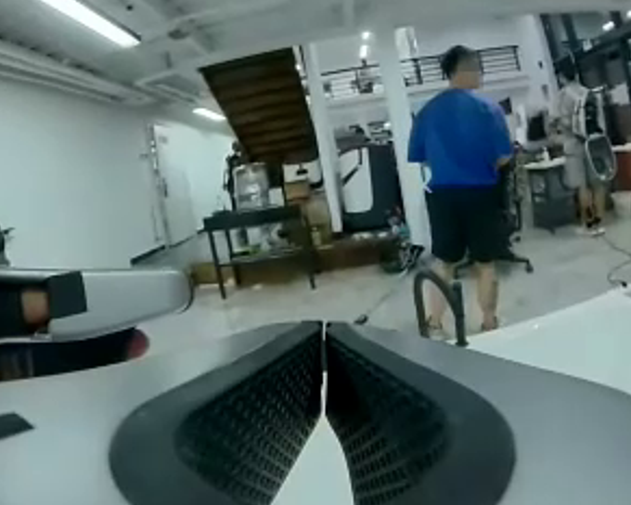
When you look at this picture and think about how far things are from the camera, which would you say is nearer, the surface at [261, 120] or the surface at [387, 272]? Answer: The nearer one is the surface at [387, 272].
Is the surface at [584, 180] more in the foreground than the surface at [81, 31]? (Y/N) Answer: N
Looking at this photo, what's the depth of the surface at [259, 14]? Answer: Close to 8.7 ft.
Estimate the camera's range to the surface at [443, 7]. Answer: Approximately 9.0 ft.
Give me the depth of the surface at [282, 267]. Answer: The depth is 11.6 ft.
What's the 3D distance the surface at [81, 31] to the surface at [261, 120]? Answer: Looks like 8.6 ft.
